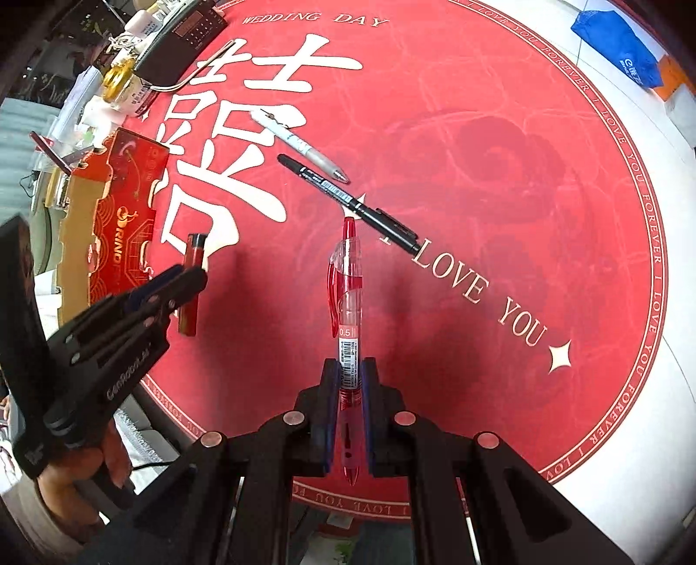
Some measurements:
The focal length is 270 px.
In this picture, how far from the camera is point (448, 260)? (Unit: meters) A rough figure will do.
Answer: 0.18 m.
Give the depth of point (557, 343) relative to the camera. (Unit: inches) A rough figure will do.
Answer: 6 in.
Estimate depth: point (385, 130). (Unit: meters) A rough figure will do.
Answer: 0.18 m.
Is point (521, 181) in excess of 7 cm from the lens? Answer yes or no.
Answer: Yes.
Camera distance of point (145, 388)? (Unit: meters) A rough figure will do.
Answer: 0.29 m.
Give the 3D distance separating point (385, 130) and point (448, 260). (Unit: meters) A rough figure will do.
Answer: 0.11 m.
